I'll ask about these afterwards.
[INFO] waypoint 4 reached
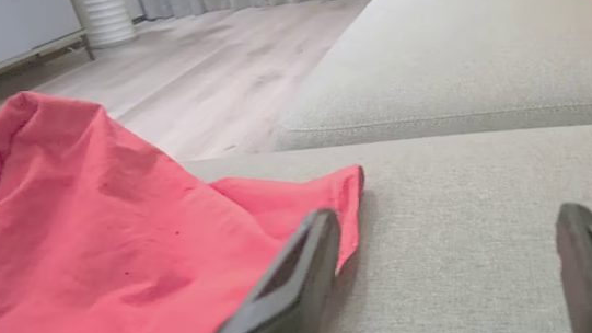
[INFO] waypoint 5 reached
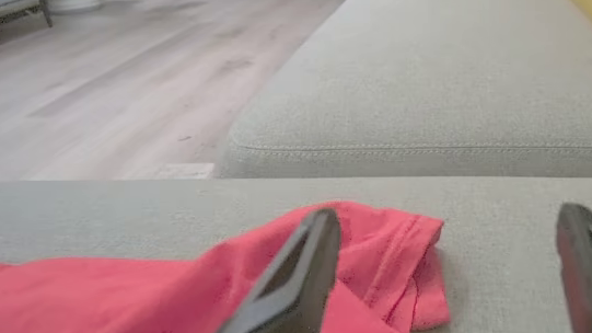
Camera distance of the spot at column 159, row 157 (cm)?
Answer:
146.9
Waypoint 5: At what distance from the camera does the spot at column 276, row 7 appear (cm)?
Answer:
307.7
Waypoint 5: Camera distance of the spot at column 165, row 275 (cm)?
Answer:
31.3
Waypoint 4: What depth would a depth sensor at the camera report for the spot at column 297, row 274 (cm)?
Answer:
9.2
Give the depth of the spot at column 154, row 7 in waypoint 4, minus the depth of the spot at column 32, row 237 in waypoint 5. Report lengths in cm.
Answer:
388.1
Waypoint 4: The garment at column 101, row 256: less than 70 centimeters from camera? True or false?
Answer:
True.
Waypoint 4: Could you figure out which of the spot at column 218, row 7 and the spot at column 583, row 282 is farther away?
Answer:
spot at column 218, row 7
